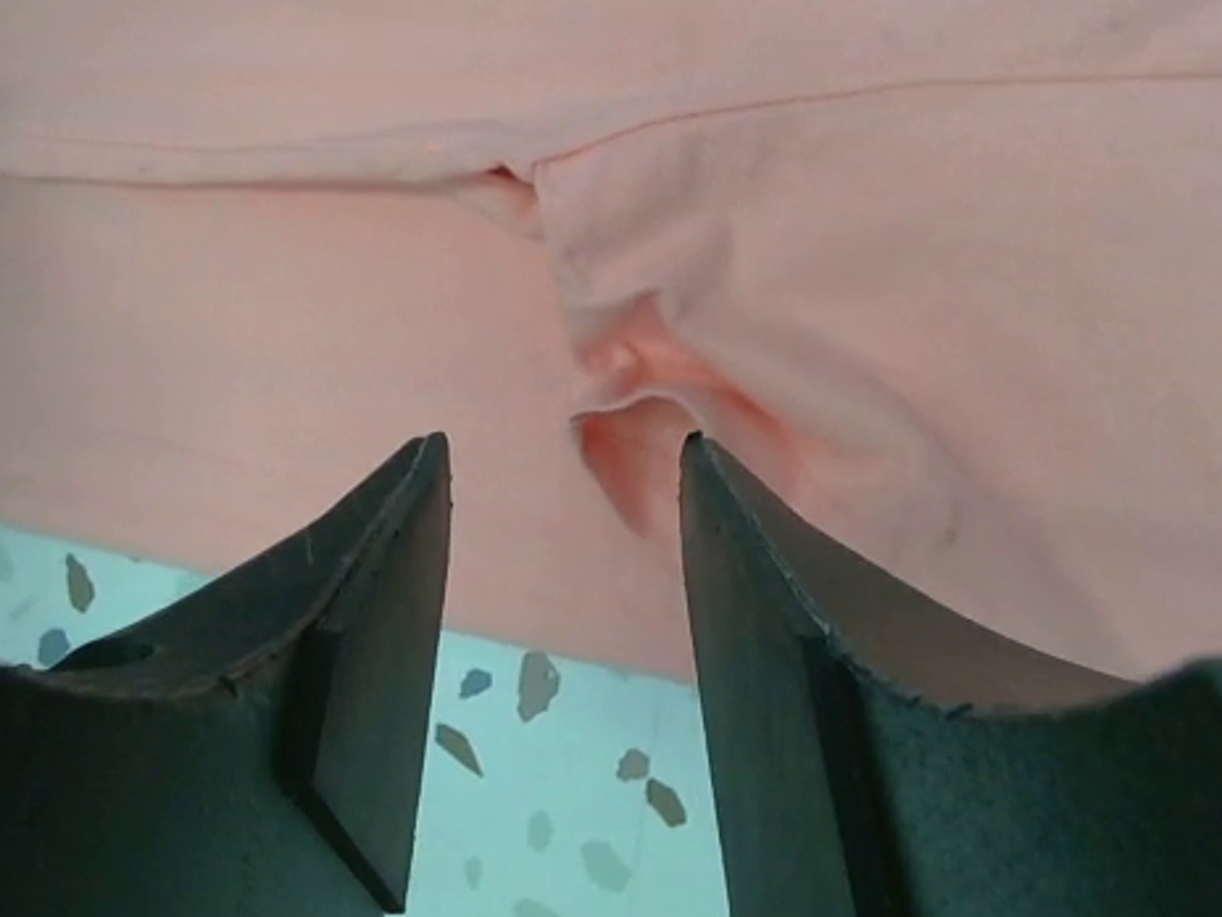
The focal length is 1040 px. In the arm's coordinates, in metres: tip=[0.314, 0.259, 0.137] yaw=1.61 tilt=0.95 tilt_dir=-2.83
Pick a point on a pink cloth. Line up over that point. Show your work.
Pink cloth: pixel (933, 159)
Spot straight below the gripper: (739, 421)
Error right in the picture: about 0.049 m
Error up in the picture: about 0.064 m
Picture right, in the arm's axes = (cos(yaw), sin(yaw)) = (cos(1.61), sin(1.61)) = (-0.039, 0.999)
Picture up, in the arm's axes = (-sin(yaw), cos(yaw)) = (-0.999, -0.039)
Move = error right * picture right + error up * picture up = 0.049 * (-0.039, 0.999) + 0.064 * (-0.999, -0.039) = (-0.066, 0.046) m
New position = tip + move = (0.314, 0.259) + (-0.066, 0.046) = (0.248, 0.305) m
Distance to move = sqrt((-0.066)^2 + 0.046^2) = 0.080 m
Lined up already (within 0.02 m)? 0.080 >= 0.02, so no
